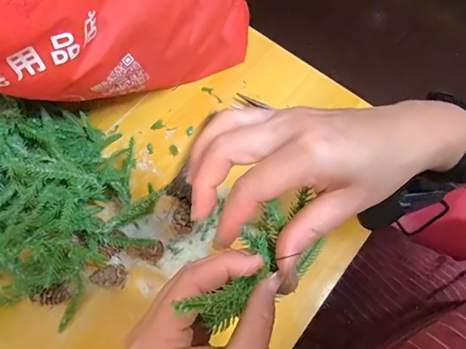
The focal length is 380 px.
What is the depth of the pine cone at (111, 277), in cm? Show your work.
Endpoints: (90, 275), (127, 277)
True size: about 3.7 cm
Size in the image = sqrt((127 - 90)^2 + (277 - 275)^2) = 37 px
Distance from the camera = focal length * true size / size in the image = 380 * 3.7 / 37 = 38.0 cm
